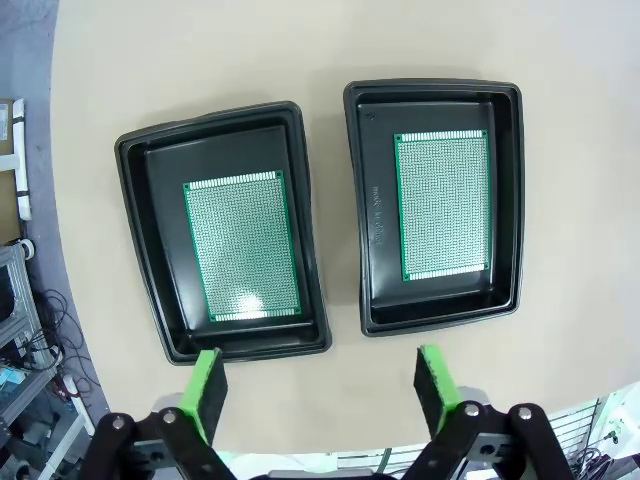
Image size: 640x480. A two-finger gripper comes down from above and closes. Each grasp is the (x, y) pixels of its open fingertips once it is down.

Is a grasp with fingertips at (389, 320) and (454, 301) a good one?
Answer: No

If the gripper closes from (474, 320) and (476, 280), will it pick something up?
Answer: Yes

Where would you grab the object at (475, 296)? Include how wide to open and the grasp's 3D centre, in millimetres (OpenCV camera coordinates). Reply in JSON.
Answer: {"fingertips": [[475, 231], [529, 221]], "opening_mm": 55, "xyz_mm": [155, -15, 279]}

